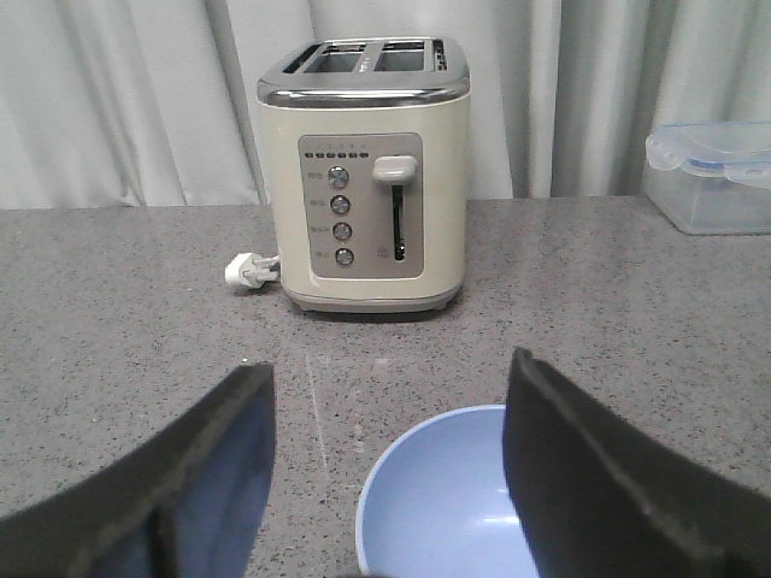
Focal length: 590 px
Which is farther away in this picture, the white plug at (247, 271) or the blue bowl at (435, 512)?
the white plug
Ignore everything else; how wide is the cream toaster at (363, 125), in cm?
14.1cm
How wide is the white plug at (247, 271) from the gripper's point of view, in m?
0.038m
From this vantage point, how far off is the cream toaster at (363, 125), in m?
0.384m
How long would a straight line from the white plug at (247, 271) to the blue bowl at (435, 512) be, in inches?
10.9in
